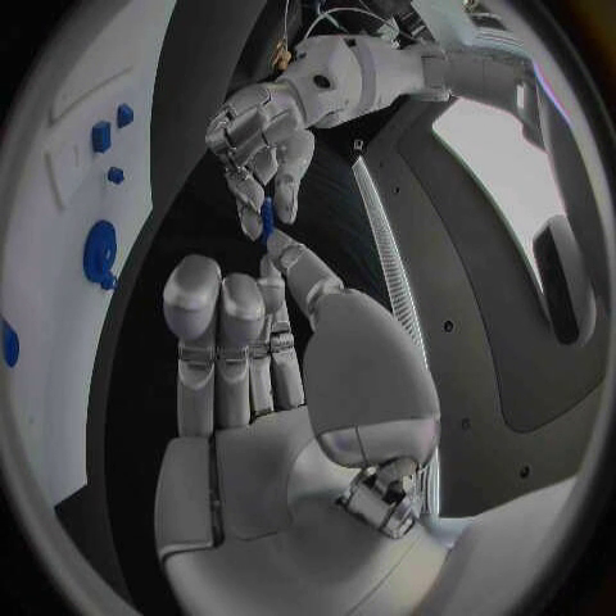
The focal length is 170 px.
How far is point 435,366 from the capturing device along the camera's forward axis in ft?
3.70

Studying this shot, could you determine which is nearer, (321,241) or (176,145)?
(176,145)

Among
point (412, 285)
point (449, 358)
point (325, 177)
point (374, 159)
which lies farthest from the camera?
point (374, 159)

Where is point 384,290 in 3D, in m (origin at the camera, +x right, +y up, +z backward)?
(0.805, 0.127, -1.587)

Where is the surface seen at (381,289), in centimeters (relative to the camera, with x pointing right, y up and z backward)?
(76.8, 13.5, -156.9)

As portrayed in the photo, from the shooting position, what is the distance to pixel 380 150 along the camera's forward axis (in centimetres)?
199.8

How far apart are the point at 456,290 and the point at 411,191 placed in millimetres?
1035

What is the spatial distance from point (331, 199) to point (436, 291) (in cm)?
122.0

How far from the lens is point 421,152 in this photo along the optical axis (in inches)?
56.13

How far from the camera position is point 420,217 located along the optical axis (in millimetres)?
1430

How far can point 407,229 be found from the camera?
1552 mm

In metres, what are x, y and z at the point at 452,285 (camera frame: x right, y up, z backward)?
(1.238, 0.140, -1.107)

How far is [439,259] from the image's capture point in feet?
4.02

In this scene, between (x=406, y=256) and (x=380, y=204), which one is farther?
(x=380, y=204)

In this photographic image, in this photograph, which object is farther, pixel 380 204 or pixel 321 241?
pixel 380 204

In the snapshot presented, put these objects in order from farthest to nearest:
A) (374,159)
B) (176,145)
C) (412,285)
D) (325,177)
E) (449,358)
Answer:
(374,159)
(325,177)
(412,285)
(449,358)
(176,145)

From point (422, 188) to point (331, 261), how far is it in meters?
1.30

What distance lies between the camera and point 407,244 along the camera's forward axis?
1531 mm

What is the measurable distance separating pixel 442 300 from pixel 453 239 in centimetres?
46.2

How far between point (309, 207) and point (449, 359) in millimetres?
1524

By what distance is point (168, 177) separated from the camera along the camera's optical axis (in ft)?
0.89

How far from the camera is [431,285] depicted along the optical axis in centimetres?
126.7

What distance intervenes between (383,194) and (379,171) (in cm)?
36.6
